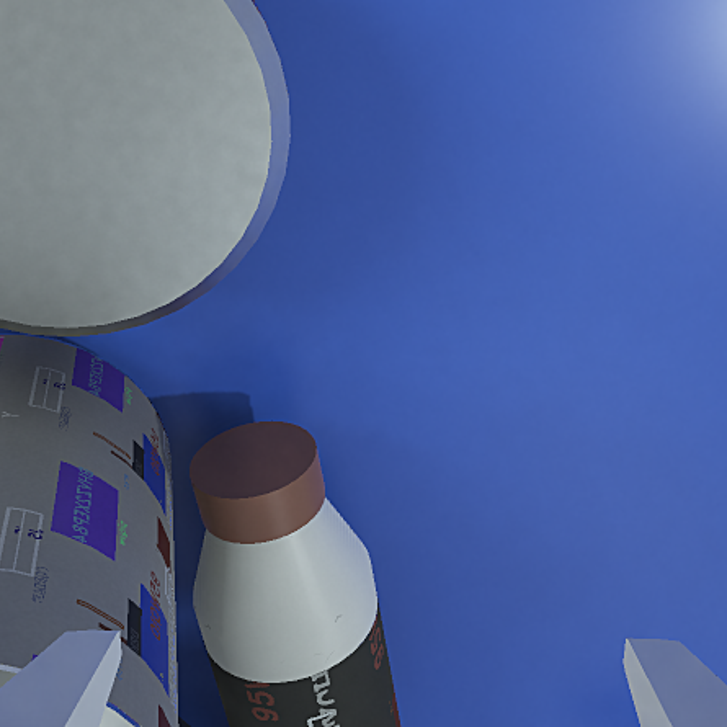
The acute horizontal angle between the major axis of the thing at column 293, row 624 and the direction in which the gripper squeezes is 81°.
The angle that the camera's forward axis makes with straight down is 31°.
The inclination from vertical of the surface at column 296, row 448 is 0°.
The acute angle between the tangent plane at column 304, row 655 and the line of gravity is 85°.
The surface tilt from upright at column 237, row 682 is 47°.
